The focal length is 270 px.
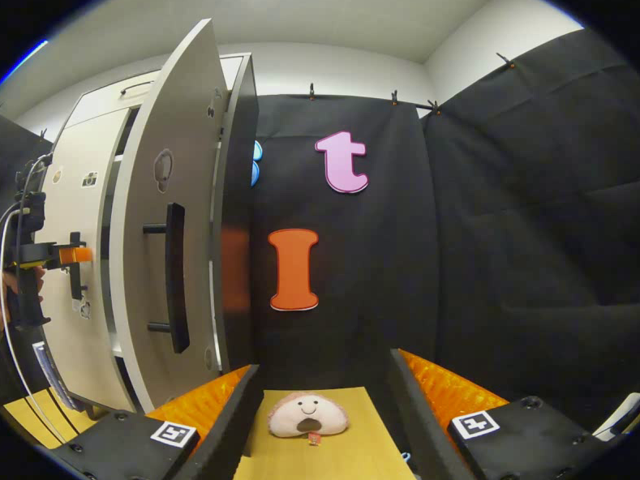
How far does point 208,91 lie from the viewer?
9.86 inches

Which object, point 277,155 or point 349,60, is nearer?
point 277,155

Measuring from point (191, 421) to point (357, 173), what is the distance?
730 mm

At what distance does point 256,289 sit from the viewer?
64.9 cm

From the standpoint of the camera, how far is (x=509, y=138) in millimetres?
497

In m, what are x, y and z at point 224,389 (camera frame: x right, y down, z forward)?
(-0.047, 0.082, 0.101)

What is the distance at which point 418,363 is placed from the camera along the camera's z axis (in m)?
0.115

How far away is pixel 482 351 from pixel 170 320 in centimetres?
71.8

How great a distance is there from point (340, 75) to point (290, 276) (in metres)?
1.138

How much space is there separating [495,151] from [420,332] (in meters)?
0.627

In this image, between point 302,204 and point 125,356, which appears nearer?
point 125,356

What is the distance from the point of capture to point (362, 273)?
0.686m

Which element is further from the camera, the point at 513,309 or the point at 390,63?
the point at 390,63

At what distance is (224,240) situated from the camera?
0.337 metres

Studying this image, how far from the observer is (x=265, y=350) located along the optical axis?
634 mm

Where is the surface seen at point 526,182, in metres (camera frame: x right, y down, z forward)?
(0.497, -0.166, 0.469)

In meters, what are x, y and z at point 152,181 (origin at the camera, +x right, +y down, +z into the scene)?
(-0.122, -0.051, 0.158)

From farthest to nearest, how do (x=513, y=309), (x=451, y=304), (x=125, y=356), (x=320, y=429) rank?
(x=451, y=304), (x=513, y=309), (x=320, y=429), (x=125, y=356)

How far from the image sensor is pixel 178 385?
0.163 m

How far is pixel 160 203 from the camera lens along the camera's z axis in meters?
0.174

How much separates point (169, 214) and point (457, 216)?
2.373ft

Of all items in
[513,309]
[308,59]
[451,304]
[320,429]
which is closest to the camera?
[320,429]

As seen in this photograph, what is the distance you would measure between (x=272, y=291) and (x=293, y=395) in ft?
0.994
